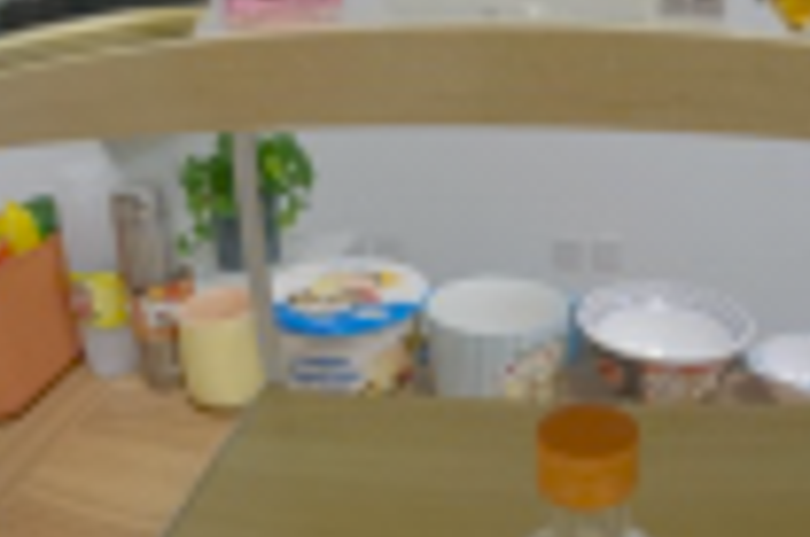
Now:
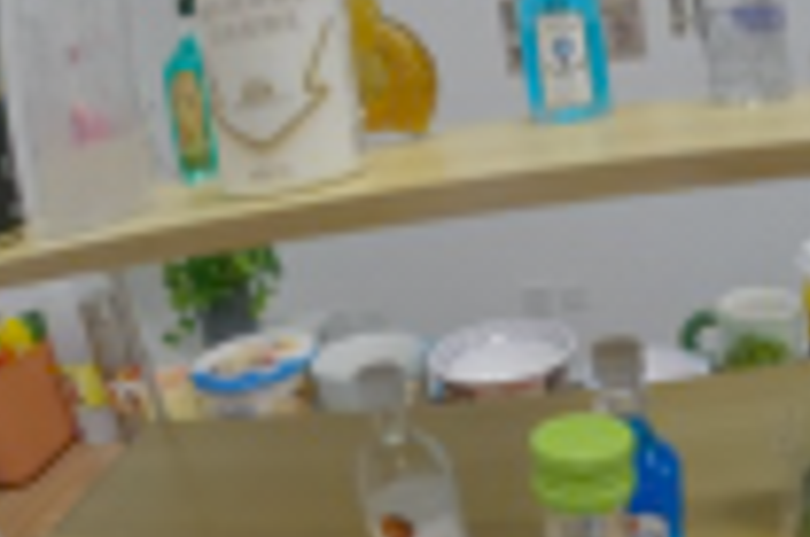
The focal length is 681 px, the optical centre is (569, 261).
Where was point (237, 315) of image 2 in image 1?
[259, 227]
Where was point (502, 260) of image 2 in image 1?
[538, 206]
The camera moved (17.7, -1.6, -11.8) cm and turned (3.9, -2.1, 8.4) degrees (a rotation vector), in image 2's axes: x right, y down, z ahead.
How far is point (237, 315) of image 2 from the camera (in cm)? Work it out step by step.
Same point in image 1: (259, 227)
Lens distortion: too large to triangulate
Estimated depth ≈ 142.2 cm
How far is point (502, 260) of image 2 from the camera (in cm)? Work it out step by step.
Same point in image 1: (538, 206)
Lens distortion: small
Corrected for the turn = (538, 206) rotated by (-3.9, 2.1, -8.4) degrees = (559, 256)
Disparity in x = 559 - 502 = 57 px
Pixels from centre = 559 - 569 = -10 px
Depth = (focal length × move right - pixels from centre × move ahead) / disparity = (681 × 17.7 - (-10) × (-11.8)) / 57 = (12053.7 - 118) / 57 = 11935.7 / 57 = 209.4 cm
